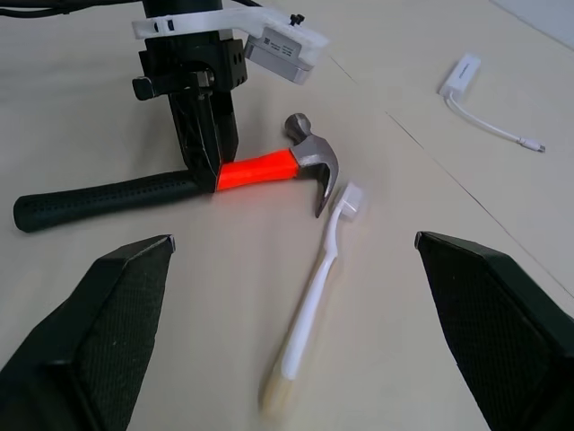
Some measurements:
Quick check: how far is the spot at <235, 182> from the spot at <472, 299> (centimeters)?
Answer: About 21.2 centimeters.
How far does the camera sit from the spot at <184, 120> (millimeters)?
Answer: 231 millimeters from the camera.
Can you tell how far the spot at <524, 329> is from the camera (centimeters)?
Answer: Roughly 6.1 centimeters.
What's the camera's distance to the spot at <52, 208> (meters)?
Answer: The camera is 0.228 meters from the spot at <52, 208>.
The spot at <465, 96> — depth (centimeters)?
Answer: Its depth is about 42.0 centimeters.
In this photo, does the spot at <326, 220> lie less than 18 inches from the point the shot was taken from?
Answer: yes
